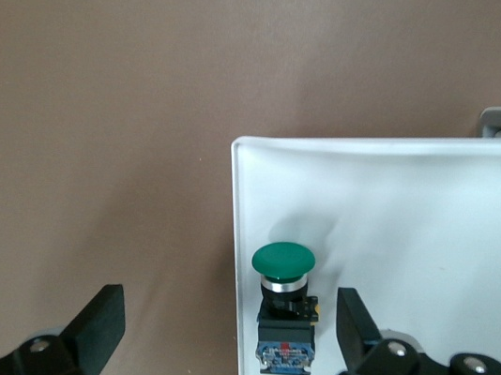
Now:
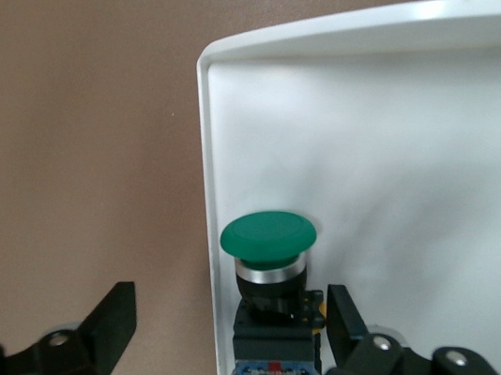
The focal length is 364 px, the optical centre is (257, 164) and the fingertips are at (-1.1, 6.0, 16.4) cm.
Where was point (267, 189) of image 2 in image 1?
[281, 227]
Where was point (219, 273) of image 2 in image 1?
[240, 277]
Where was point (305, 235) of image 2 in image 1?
[308, 262]
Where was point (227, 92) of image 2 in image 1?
[253, 163]
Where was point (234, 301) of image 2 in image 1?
[255, 301]
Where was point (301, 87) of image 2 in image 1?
[307, 166]
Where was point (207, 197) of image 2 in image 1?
[236, 229]
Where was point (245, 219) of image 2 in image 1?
[267, 248]
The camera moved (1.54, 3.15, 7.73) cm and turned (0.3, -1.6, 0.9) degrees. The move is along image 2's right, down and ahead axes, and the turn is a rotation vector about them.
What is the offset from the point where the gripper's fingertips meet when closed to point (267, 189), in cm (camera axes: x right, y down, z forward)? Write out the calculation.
Match in image 1: (281, 227)
Lens distortion: small
With the camera's turn undone = (281, 227) rotated by (-0.3, 1.6, -0.9) degrees = (292, 229)
Parallax in y = 229 - 189 = 40 px
Pixels from centre = 229 - 164 = 65 px
Depth = (focal length * move down - pixels from centre * move ahead) / parallax = (364 * 3.15 - 65 * 7.73) / 40 = (1146.6 - 502.45) / 40 = 644.15 / 40 = 16.1 cm
Right of the camera = (x - centre x) * depth / focal length = (267 - 257) * 16.1 / 364 = 0.4 cm
Down from the camera = (y - centre y) * depth / focal length = (189 - 164) * 16.1 / 364 = 1.1 cm
From the fingertips = (right, down, depth) - fingertips = (0.4, 1.1, 16.1) - (-1.1, 6.0, 16.4) = (1.5, -4.9, -0.3) cm
Between the fingers? no
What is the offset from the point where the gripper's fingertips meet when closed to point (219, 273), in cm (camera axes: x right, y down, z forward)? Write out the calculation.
Match in image 1: (240, 277)
Lens distortion: small
With the camera's turn undone = (240, 277) rotated by (-0.3, 1.6, -0.9) degrees = (252, 279)
Parallax in x = 252 - 219 = 33 px
Pixels from centre = 252 - 257 = -5 px
Depth = (focal length * move right - pixels from centre * move ahead) / parallax = (364 * 1.54 - (-5) * 7.73) / 33 = (560.56 - (-38.65)) / 33 = 599.21 / 33 = 18.2 cm
Right of the camera = (x - centre x) * depth / focal length = (219 - 257) * 18.2 / 364 = -1.9 cm
Down from the camera = (y - centre y) * depth / focal length = (273 - 164) * 18.2 / 364 = 5.5 cm
From the fingertips = (right, down, depth) - fingertips = (-1.9, 5.5, 18.2) - (-1.1, 6.0, 16.4) = (-0.8, -0.5, 1.8) cm
Between the fingers? no
